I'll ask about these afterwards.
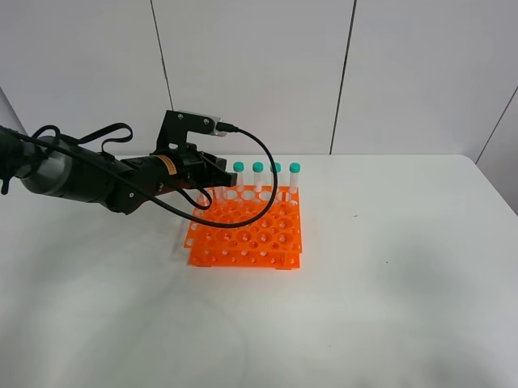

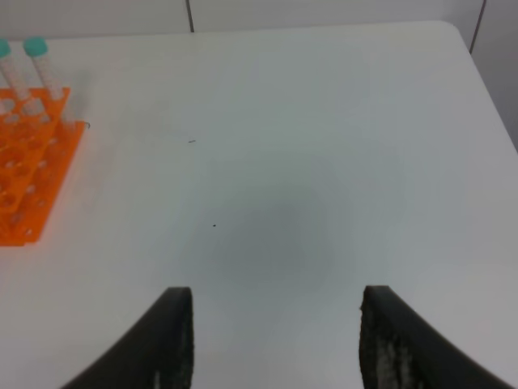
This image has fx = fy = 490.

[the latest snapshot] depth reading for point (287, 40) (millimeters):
670
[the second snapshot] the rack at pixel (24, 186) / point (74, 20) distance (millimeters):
336
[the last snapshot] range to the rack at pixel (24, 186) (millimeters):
437
